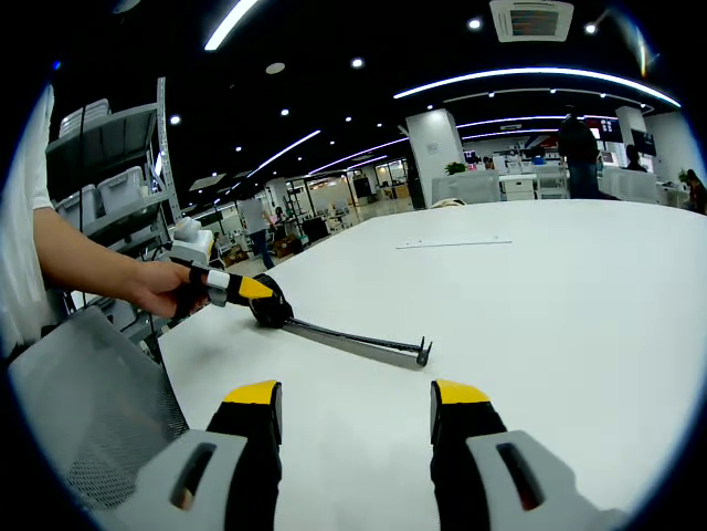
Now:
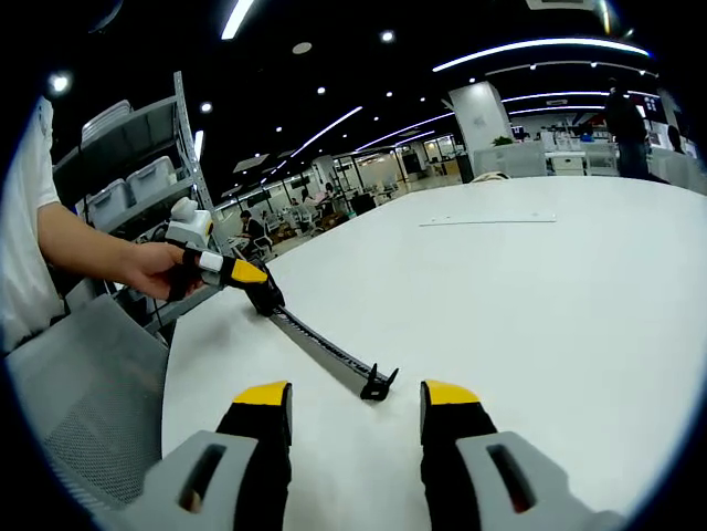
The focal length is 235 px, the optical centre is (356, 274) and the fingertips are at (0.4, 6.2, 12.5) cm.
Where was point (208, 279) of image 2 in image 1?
[214, 296]
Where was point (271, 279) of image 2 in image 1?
[280, 294]
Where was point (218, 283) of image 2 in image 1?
[224, 300]
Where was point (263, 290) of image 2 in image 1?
[268, 305]
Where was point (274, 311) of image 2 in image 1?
[285, 323]
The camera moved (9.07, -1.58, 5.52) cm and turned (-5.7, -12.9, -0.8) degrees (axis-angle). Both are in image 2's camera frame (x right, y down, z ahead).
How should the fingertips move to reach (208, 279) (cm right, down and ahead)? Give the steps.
Same point in image 1: (214, 296)
Lens distortion: too large to triangulate
Depth by eye: about 28.1 cm
Right of the camera: about -20.8 cm
Down from the camera: about 0.7 cm
Offset = (right, down, depth) - fingertips = (-20.8, 0.7, 28.1) - (0.4, 6.2, 12.5) = (-21.2, -5.5, 15.6) cm
Between the fingers? no
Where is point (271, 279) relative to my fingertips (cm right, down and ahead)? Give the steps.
Same point in image 1: (280, 294)
Lens distortion: small
With the camera's turn undone = (280, 294) rotated by (5.7, 12.9, 0.8) degrees = (335, 269)
Parallax in x = 335 - 271 = 64 px
Pixels from centre = 335 - 356 = -21 px
Depth = (focal length * move right - pixels from centre * move ahead) / parallax = (235 * 9.07 - (-21) * 5.52) / 64 = (2131.45 - (-115.92)) / 64 = 2247.37 / 64 = 35.1 cm
Right of the camera: about -13.5 cm
Down from the camera: about 0.8 cm
Offset = (right, down, depth) - fingertips = (-13.5, 0.8, 35.1) - (0.4, 6.2, 12.5) = (-13.9, -5.4, 22.6) cm
Between the fingers? no
